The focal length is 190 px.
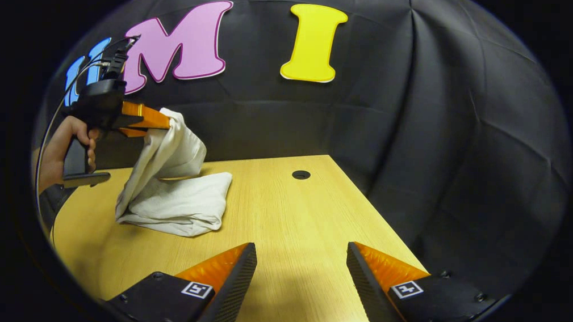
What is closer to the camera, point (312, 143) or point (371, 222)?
point (371, 222)

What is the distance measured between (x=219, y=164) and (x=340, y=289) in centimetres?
53.6

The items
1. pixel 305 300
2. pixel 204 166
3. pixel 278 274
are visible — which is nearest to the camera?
pixel 305 300

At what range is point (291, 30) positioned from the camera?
0.362m

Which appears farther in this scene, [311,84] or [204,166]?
[204,166]

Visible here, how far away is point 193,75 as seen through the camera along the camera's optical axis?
39.0 centimetres

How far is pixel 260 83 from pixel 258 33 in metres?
0.168

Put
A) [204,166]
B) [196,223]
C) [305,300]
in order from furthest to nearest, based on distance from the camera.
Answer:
[204,166]
[196,223]
[305,300]

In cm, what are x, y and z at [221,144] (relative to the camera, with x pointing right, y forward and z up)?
(-20.8, 55.1, 6.1)

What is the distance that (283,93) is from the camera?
475 millimetres

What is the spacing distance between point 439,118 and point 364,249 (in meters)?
0.562

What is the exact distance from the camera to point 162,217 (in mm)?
289

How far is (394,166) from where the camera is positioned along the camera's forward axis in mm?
544

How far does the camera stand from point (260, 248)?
27.8 cm

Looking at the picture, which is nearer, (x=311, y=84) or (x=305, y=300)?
(x=305, y=300)

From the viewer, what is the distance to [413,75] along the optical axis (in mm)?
424

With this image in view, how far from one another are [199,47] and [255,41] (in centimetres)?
15.1

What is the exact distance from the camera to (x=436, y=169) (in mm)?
458

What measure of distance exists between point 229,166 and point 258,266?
39.8 cm

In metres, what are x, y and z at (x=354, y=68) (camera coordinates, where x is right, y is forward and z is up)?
(0.193, 0.445, 0.314)

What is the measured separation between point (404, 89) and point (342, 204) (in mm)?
457

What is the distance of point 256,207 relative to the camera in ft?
1.267

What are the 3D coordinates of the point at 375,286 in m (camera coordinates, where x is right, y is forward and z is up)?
(0.048, 0.069, -0.080)
